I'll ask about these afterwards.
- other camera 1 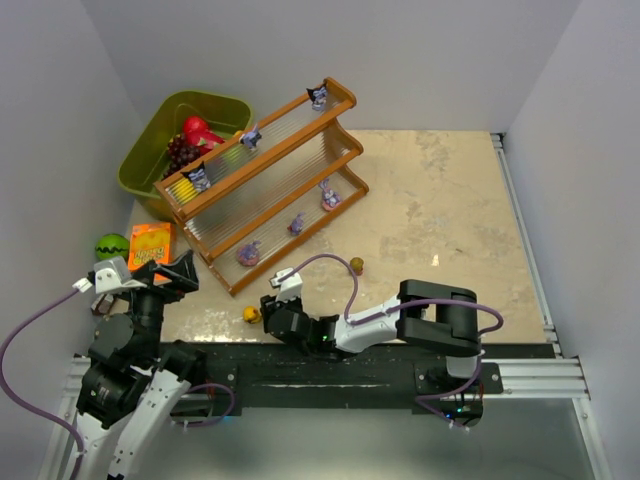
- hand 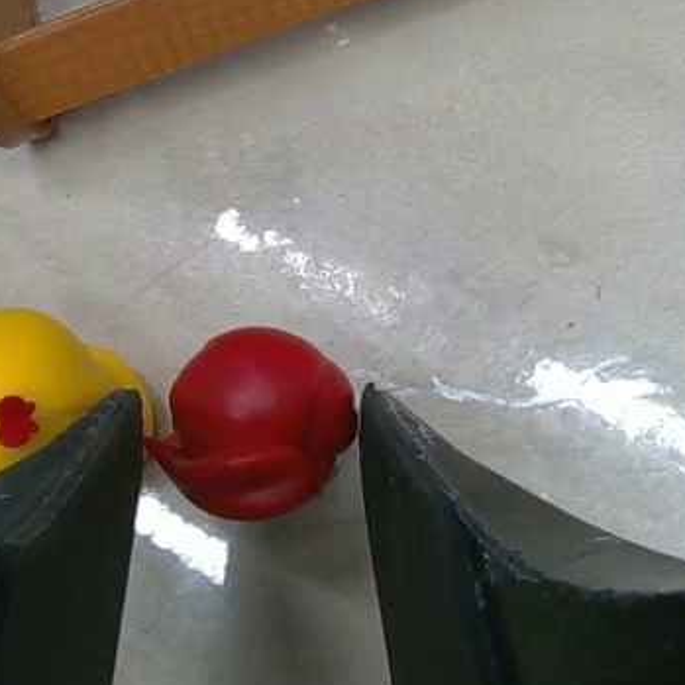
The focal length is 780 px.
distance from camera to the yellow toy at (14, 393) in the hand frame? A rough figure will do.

about 0.14 metres

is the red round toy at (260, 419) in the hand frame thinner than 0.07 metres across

yep

